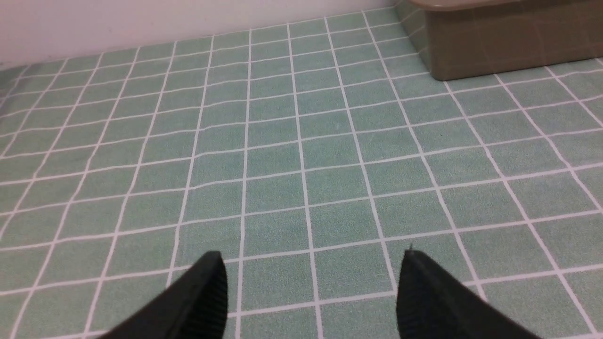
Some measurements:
Distance of point (x=198, y=189) from camera < 44 centimeters? -> yes
point (x=452, y=40) or point (x=436, y=246) nearer to camera -> point (x=436, y=246)
Which one is closer up, point (x=515, y=229) or point (x=249, y=185)? -> point (x=515, y=229)
So how far away from us is point (x=397, y=190) in this picture? -> 32 centimeters
Let me know the depth of point (x=464, y=186). -> 31 centimeters
